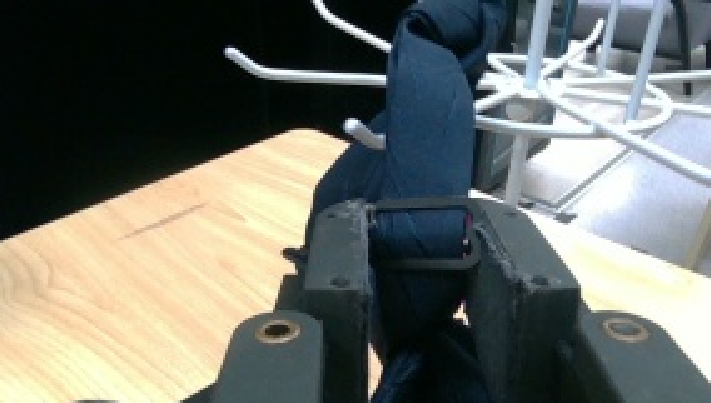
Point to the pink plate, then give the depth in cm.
no pink plate in view
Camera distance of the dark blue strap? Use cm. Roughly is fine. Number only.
13
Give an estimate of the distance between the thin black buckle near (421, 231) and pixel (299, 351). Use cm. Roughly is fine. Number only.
5
